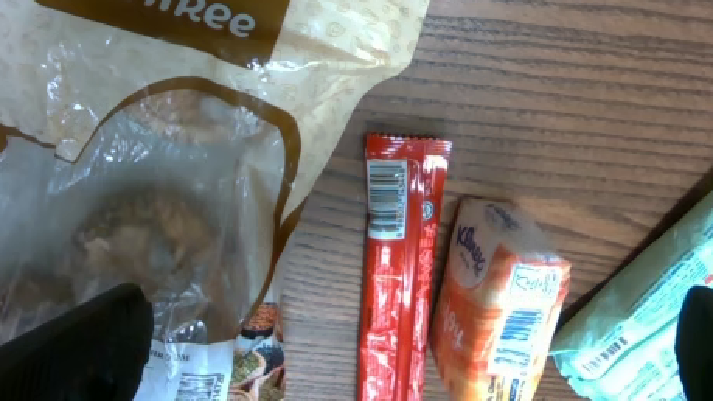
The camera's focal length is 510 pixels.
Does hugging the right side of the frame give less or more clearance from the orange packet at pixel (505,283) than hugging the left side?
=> Less
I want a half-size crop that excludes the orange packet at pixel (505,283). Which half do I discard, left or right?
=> Right
